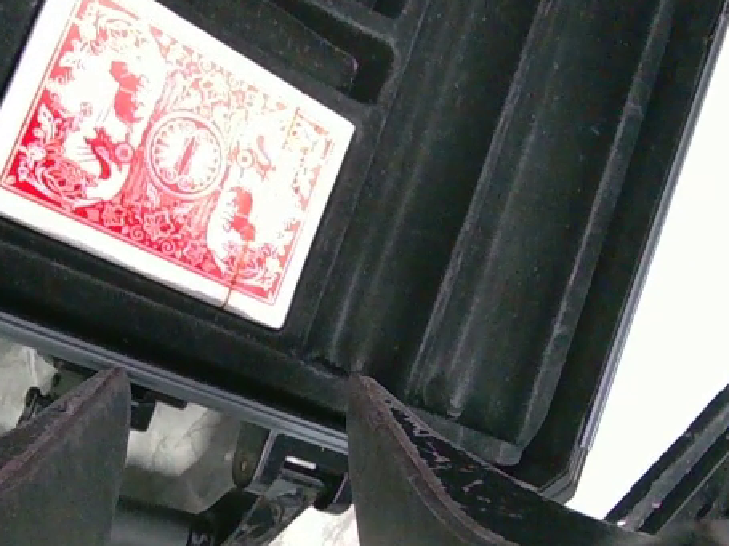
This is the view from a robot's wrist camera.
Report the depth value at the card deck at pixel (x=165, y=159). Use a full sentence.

The card deck at pixel (x=165, y=159) sits 17.4 centimetres from the camera.

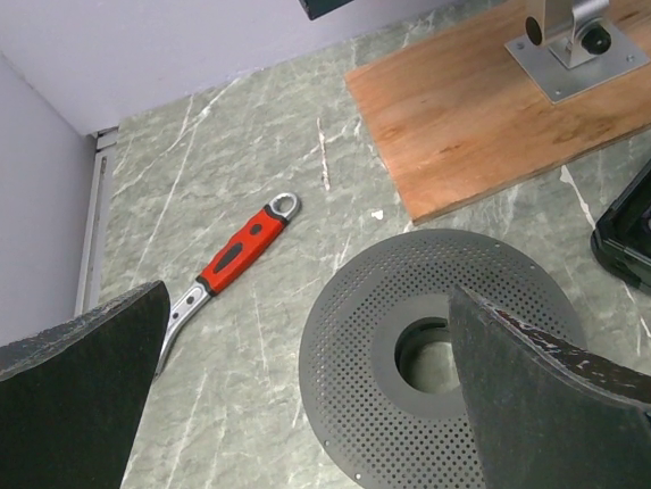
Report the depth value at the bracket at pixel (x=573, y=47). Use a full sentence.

The bracket at pixel (x=573, y=47) sits 46.0 centimetres from the camera.

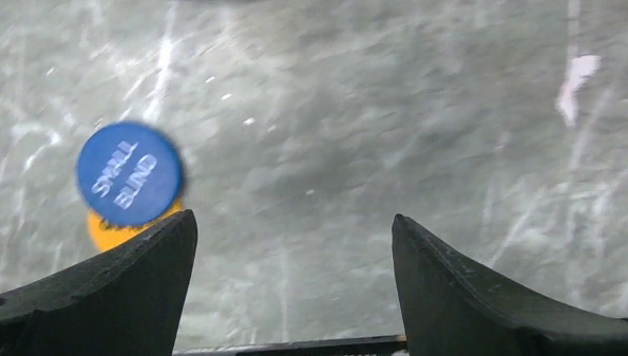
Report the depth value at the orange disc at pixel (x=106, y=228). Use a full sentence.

The orange disc at pixel (x=106, y=228) sits 22.4 centimetres from the camera.

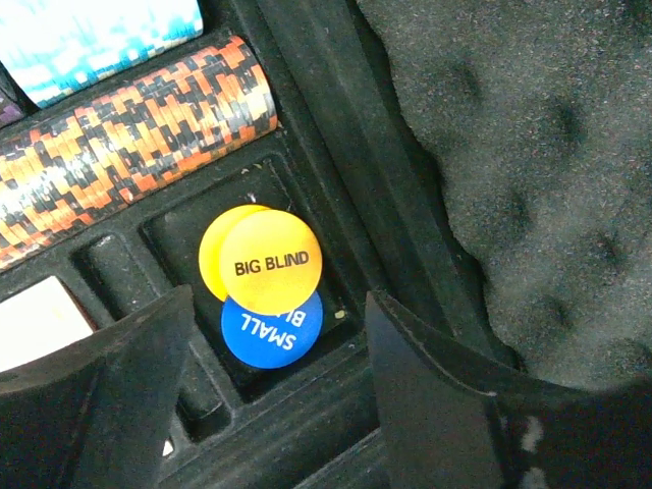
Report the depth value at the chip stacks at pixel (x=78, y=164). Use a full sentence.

The chip stacks at pixel (x=78, y=164) sits 14.4 centimetres from the camera.

